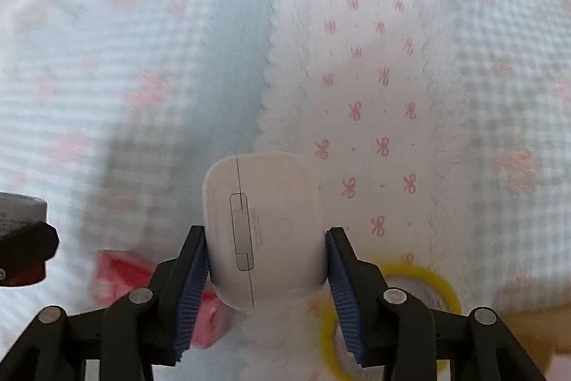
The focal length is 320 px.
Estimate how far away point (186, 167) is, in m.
0.261
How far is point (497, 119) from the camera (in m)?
0.224
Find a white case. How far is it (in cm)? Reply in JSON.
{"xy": [265, 222], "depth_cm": 10.4}
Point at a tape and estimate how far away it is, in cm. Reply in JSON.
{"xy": [434, 281], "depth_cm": 18.8}
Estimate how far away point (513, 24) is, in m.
0.244
